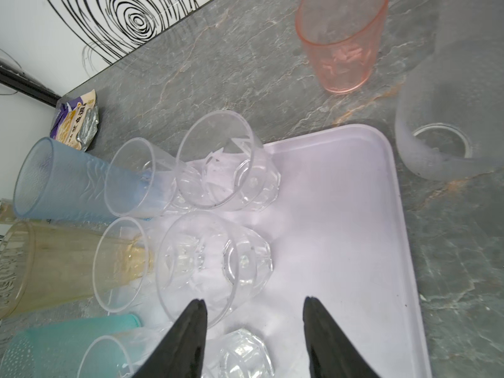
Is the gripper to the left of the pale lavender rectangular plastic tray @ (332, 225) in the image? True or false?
true
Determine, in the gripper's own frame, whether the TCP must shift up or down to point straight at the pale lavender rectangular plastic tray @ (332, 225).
down
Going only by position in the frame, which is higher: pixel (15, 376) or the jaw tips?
the jaw tips
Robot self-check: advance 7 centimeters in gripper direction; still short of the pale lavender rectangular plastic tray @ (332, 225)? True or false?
true
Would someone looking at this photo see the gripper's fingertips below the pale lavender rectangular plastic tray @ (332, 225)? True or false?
true
